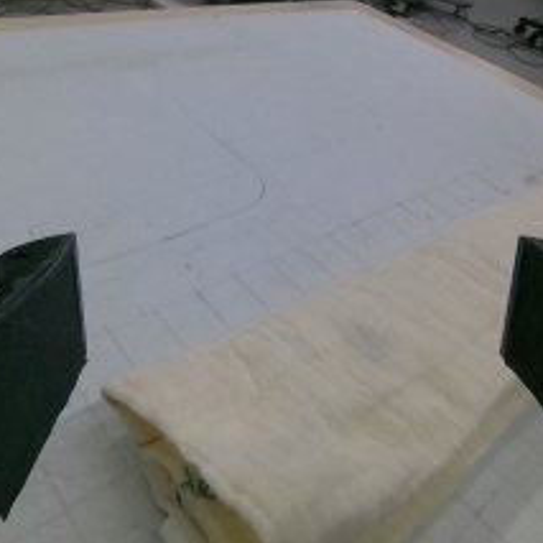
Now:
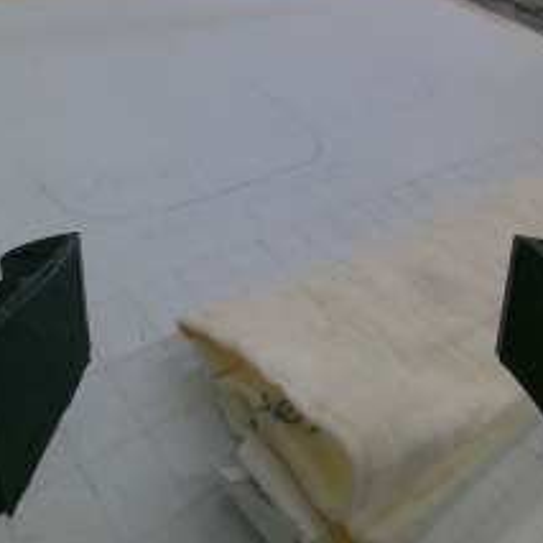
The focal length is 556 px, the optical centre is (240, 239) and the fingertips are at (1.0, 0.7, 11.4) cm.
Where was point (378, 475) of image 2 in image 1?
out of view
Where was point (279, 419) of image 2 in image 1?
[200, 495]
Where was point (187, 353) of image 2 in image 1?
[113, 420]
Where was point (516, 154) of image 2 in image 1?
[460, 188]
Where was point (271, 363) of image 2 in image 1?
[190, 439]
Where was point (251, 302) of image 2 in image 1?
[178, 366]
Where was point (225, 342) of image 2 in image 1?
[145, 415]
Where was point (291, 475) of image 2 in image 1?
out of view
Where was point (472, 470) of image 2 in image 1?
[406, 533]
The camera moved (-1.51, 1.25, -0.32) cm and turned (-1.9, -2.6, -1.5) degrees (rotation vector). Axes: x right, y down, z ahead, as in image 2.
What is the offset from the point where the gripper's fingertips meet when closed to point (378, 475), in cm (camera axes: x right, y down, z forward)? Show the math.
In image 1: out of view, so can't triangulate
Estimated depth ≈ 12.7 cm
Right of the camera = (x − centre x) × depth ÷ focal length = (378 − 240) × 12.7 ÷ 556 = 3.2 cm
Down from the camera = (y − centre y) × depth ÷ focal length = (475 − 239) × 12.7 ÷ 556 = 5.4 cm
Offset = (right, down, depth) − fingertips = (3.2, 5.4, 12.7) − (1.0, 0.7, 11.4) = (2.2, 4.7, 1.3) cm
Between the fingers? no
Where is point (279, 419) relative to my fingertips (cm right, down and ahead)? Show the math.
In image 1: (200, 495)
Lens distortion: small
Without the rotation = (200, 495) rotated by (1.9, 2.6, 1.5) degrees = (219, 472)
Disparity in x = 219 − 279 = -60 px
Pixels from centre = 219 − 240 = -21 px
Depth = (focal length × move right − pixels from centre × move ahead) ÷ disparity = (556 × (-1.51) − (-21) × (-0.32)) ÷ (-60) = (-839.56 − 6.72) ÷ (-60) = -846.28 ÷ (-60) = 14.1 cm
Right of the camera = (x − centre x) × depth ÷ focal length = (279 − 240) × 14.1 ÷ 556 = 1.0 cm
Down from the camera = (y − centre y) × depth ÷ focal length = (419 − 239) × 14.1 ÷ 556 = 4.6 cm
Offset = (right, down, depth) − fingertips = (1.0, 4.6, 14.1) − (1.0, 0.7, 11.4) = (0.0, 3.9, 2.7) cm
Between the fingers? no
